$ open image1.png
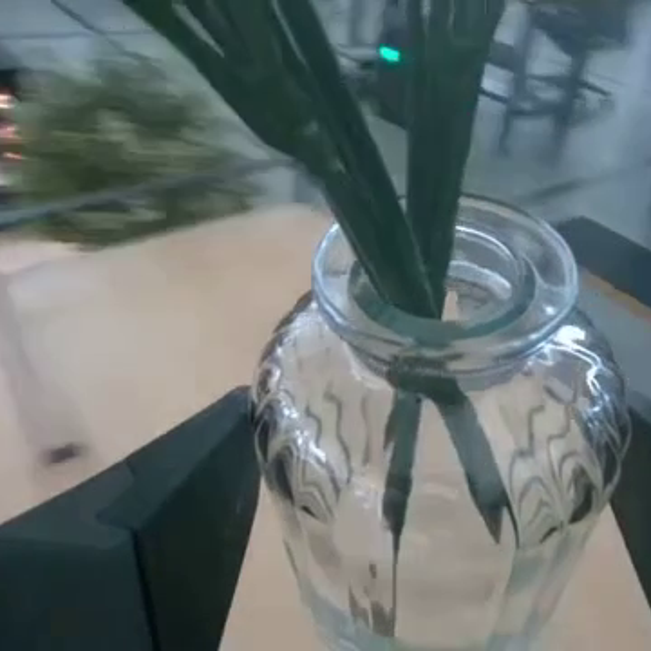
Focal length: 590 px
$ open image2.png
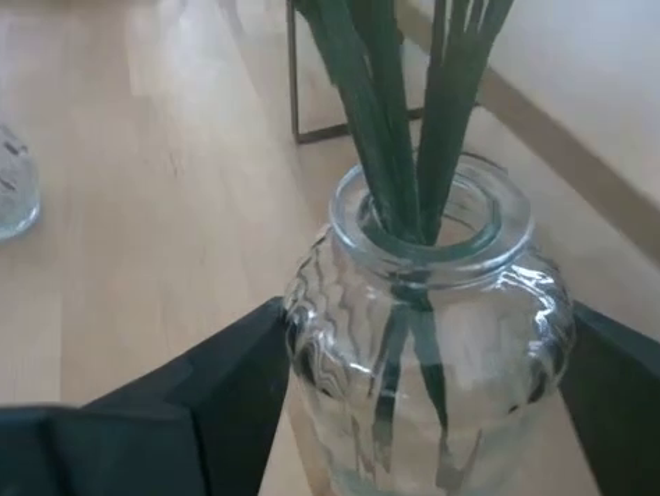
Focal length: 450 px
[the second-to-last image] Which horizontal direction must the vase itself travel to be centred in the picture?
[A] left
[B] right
A
